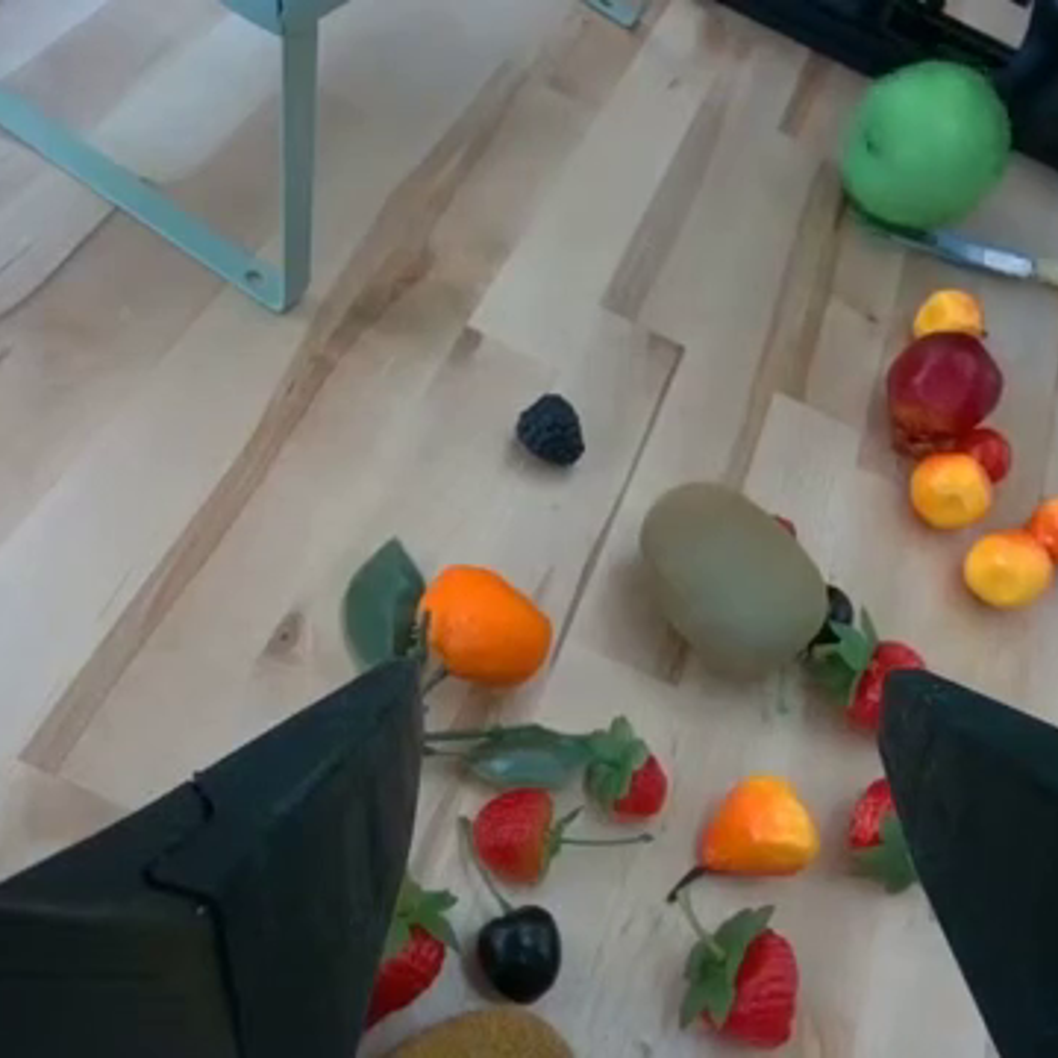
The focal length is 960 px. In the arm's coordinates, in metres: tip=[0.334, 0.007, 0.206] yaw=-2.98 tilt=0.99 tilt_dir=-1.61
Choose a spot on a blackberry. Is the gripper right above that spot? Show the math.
Blackberry: pixel (553, 430)
Spot straight below the gripper: (414, 983)
Offset right in the picture ≈ 0.032 m
Offset up in the picture ≈ 0.191 m
Picture right, in the arm's axes = (cos(yaw), sin(yaw)) = (cos(-2.98), sin(-2.98)) = (-0.987, -0.161)
Picture up, in the arm's axes = (-sin(yaw), cos(yaw)) = (0.161, -0.987)
Move = offset right * picture right + offset up * picture up = 0.032 * (-0.987, -0.161) + 0.191 * (0.161, -0.987) = (-0.001, -0.194) m
Target = tip + move = (0.334, 0.007) + (-0.001, -0.194) = (0.333, -0.187) m
Distance to move = sqrt((-0.001)^2 + (-0.194)^2) = 0.194 m
Lined up (within 0.02 m)? 0.194 >= 0.02, so no
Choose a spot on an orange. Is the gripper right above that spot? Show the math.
Orange: pixel (480, 621)
Spot straight below the gripper: (414, 983)
Offset right in the picture ≈ 0.007 m
Offset up in the picture ≈ 0.097 m
Picture right, in the arm's axes = (cos(yaw), sin(yaw)) = (cos(-2.98), sin(-2.98)) = (-0.987, -0.161)
Picture up, in the arm's axes = (-sin(yaw), cos(yaw)) = (0.161, -0.987)
Move = offset right * picture right + offset up * picture up = 0.007 * (-0.987, -0.161) + 0.097 * (0.161, -0.987) = (0.009, -0.097) m
Target = tip + move = (0.334, 0.007) + (0.009, -0.097) = (0.343, -0.090) m
Distance to move = sqrt(0.009^2 + (-0.097)^2) = 0.097 m
Lined up (within 0.02 m)? 0.097 >= 0.02, so no
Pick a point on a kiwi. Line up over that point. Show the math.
Kiwi: pixel (736, 574)
Spot straight below the gripper: (414, 983)
Offset right in the picture ≈ 0.092 m
Offset up in the picture ≈ 0.127 m
Picture right, in the arm's axes = (cos(yaw), sin(yaw)) = (cos(-2.98), sin(-2.98)) = (-0.987, -0.161)
Picture up, in the arm's axes = (-sin(yaw), cos(yaw)) = (0.161, -0.987)
Move = offset right * picture right + offset up * picture up = 0.092 * (-0.987, -0.161) + 0.127 * (0.161, -0.987) = (-0.070, -0.140) m
Target = tip + move = (0.334, 0.007) + (-0.070, -0.140) = (0.264, -0.133) m
Distance to move = sqrt((-0.070)^2 + (-0.140)^2) = 0.157 m
Lined up before moving (within 0.02 m)? 0.157 >= 0.02, so no
